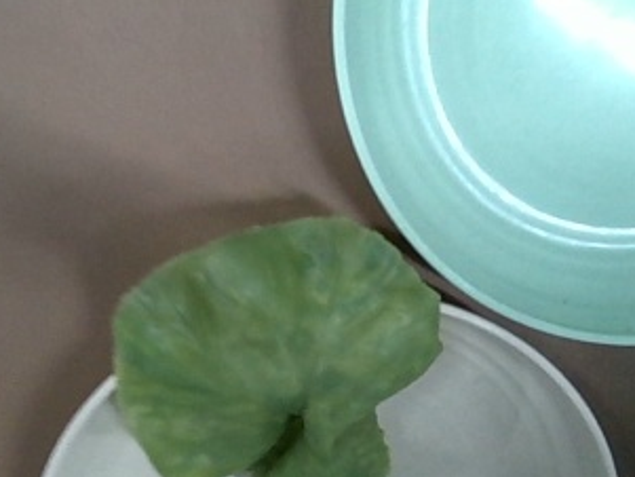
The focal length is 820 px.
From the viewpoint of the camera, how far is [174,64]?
0.794ft

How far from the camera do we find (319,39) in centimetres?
24.3

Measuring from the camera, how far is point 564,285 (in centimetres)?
25.5

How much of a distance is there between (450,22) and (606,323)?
4.04 inches

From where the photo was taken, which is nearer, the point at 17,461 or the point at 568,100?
the point at 568,100

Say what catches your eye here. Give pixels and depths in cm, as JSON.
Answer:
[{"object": "beige plate", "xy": [509, 452], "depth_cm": 28.3}, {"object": "lettuce", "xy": [279, 368], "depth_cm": 23.1}]

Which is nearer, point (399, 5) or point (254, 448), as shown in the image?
point (399, 5)

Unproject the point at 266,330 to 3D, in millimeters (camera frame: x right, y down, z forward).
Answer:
(-14, 26, 229)

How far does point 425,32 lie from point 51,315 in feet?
0.484

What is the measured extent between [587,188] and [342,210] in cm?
7.6

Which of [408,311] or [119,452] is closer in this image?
[408,311]

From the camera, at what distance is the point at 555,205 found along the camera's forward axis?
0.256 meters

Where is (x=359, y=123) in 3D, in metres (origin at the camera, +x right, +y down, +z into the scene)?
(0.011, -0.031, 0.223)

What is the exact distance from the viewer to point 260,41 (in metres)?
0.242

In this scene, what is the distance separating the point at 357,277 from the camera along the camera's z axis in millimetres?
229

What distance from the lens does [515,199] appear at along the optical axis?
0.830 ft

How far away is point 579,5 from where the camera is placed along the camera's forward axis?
0.783ft

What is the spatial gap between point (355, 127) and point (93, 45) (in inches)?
3.27
